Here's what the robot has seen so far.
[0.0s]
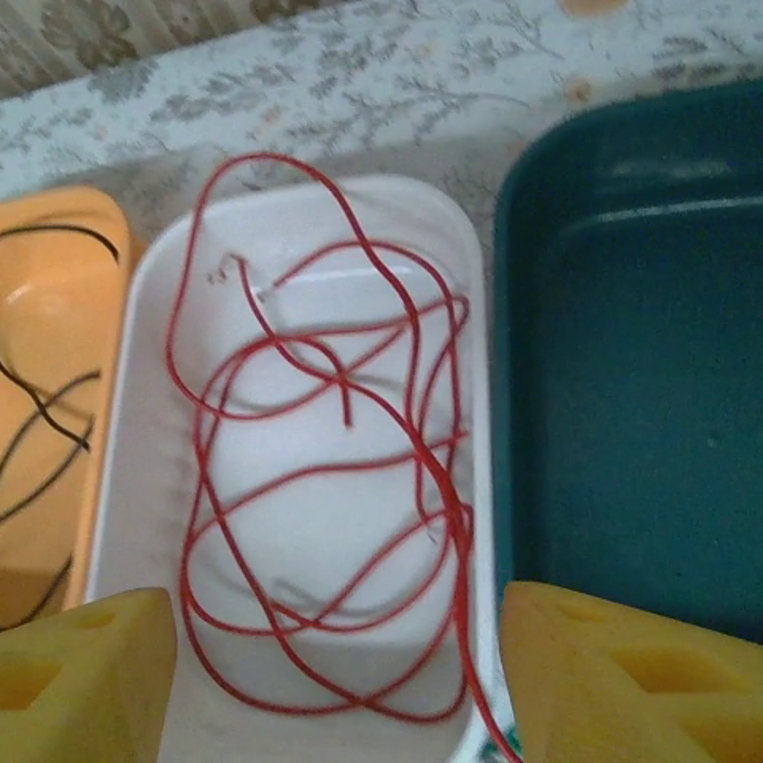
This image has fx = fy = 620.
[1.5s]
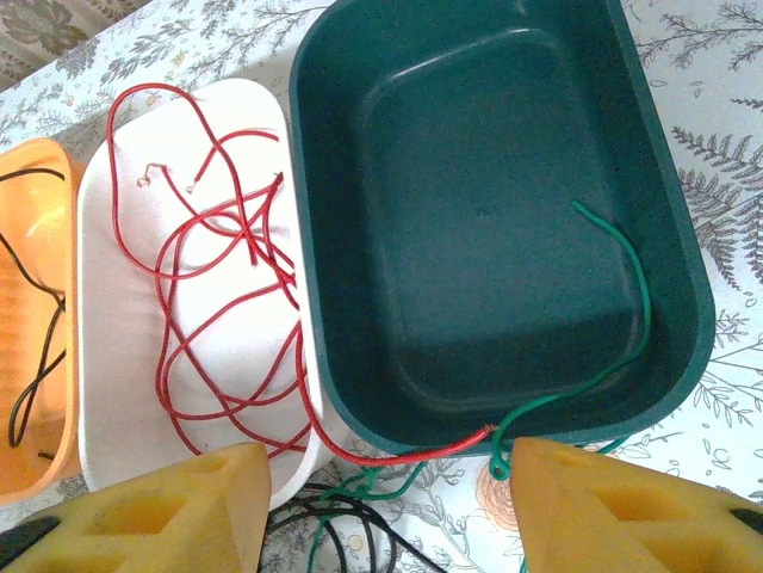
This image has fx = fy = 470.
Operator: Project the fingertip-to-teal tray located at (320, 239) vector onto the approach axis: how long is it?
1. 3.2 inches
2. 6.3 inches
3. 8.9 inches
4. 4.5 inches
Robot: 2. 6.3 inches
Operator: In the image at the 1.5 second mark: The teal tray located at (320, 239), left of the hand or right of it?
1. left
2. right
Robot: 1. left
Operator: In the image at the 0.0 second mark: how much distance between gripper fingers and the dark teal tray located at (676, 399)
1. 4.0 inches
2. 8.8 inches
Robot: 2. 8.8 inches
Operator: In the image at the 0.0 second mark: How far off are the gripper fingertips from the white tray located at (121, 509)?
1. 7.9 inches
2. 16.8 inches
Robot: 1. 7.9 inches
